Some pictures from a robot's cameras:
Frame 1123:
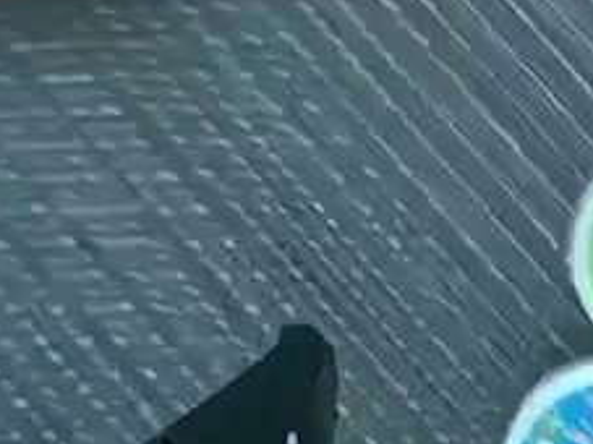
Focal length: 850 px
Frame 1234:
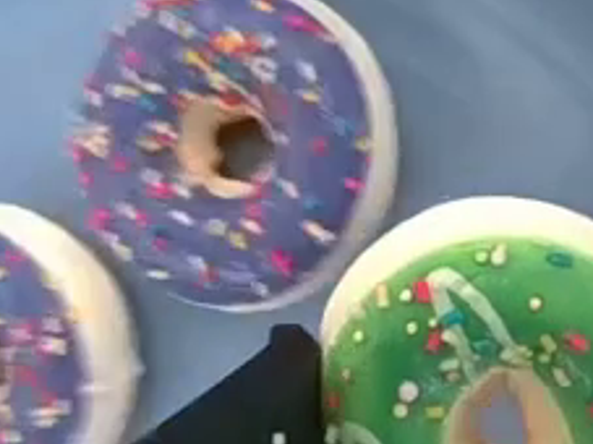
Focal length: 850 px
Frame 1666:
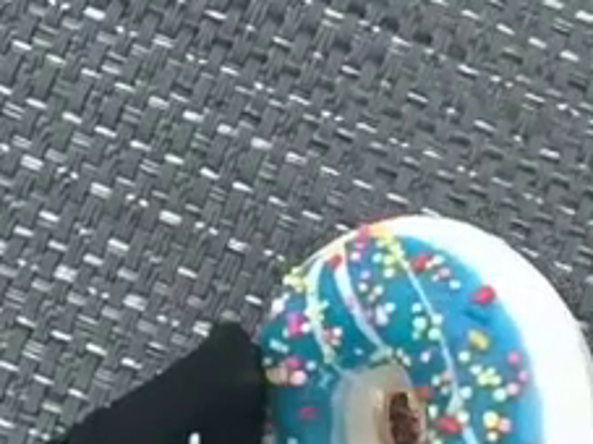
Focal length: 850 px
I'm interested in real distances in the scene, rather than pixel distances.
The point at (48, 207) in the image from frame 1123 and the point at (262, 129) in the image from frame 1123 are 5.4 centimetres apart.
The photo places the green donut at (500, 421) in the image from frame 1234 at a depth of 9.9 centimetres.
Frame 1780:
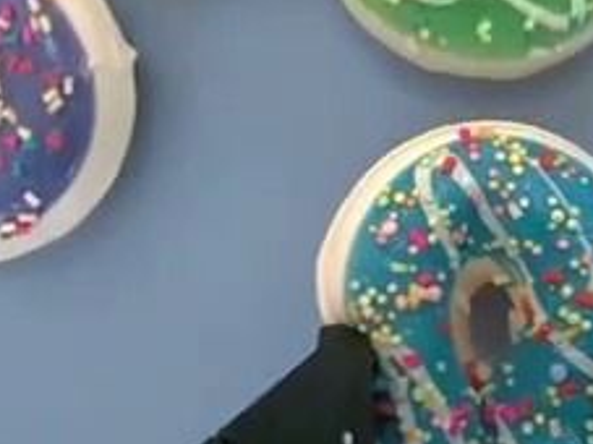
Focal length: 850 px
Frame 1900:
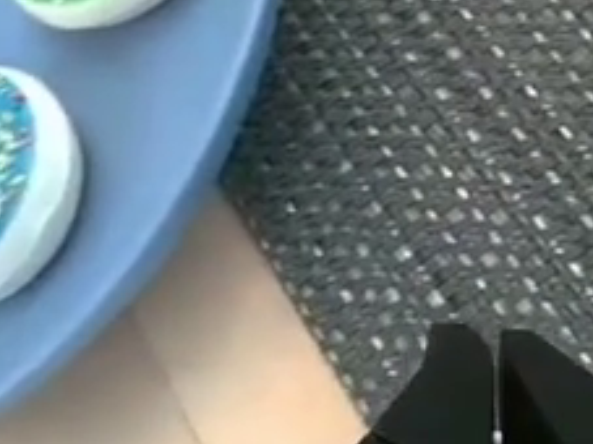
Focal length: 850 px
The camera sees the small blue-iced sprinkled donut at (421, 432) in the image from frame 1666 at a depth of 9.7 centimetres.
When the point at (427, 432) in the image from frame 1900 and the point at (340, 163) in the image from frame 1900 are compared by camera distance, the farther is the point at (340, 163) in the image from frame 1900.
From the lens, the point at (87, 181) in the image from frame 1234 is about 13.3 centimetres away.
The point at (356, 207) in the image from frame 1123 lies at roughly 19.3 centimetres from the camera.
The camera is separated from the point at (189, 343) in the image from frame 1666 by 11.6 centimetres.
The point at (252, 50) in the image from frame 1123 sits 19.6 centimetres from the camera.
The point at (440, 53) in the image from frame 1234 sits 12.3 centimetres from the camera.
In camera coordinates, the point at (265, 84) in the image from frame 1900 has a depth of 16.8 centimetres.
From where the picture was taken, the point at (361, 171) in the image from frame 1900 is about 15.5 centimetres away.
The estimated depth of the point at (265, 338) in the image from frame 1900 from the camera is 15.3 centimetres.
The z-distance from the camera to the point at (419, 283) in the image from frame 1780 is 10.4 centimetres.
